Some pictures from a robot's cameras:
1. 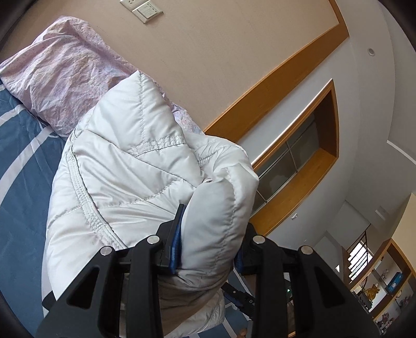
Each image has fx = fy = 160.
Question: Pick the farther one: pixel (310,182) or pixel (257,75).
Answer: pixel (310,182)

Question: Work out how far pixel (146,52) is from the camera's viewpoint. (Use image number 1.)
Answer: 44 cm

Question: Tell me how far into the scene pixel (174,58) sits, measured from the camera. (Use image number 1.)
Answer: 50 cm

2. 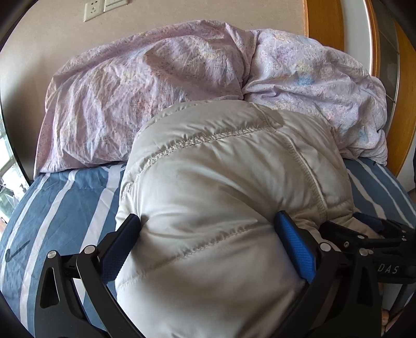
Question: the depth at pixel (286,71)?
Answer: 25 cm

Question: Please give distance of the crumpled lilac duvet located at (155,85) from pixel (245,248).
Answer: 26 cm

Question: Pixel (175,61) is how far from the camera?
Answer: 25 cm

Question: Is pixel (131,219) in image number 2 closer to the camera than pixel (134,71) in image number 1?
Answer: yes

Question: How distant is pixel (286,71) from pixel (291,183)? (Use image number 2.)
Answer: 27 cm

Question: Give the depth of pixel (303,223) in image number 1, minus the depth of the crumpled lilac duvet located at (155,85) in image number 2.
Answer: 172 cm

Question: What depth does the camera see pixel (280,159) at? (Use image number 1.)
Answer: 152 cm

